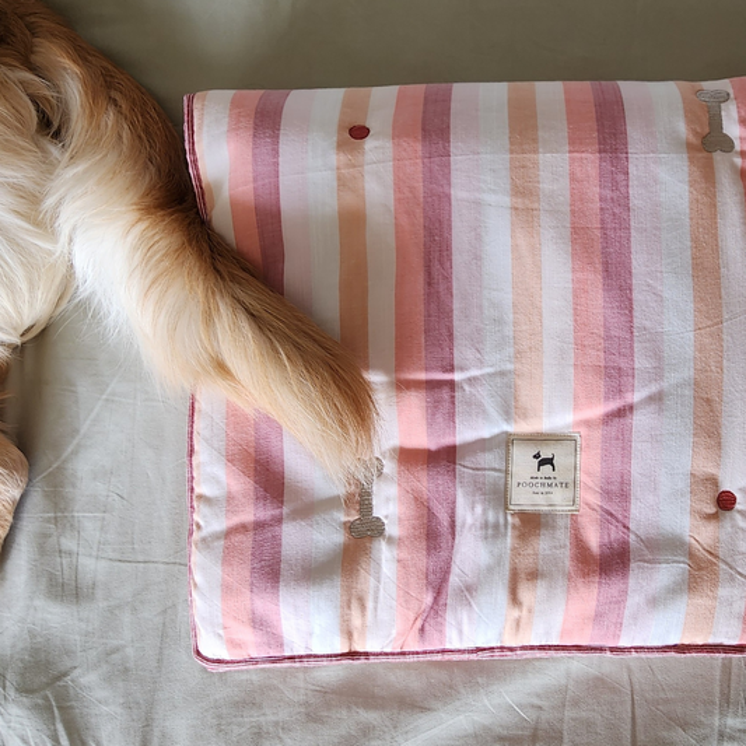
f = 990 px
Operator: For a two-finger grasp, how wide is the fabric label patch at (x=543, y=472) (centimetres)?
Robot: Roughly 5.7 centimetres.
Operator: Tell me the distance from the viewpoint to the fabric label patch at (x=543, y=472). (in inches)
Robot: Roughly 29.6 inches.
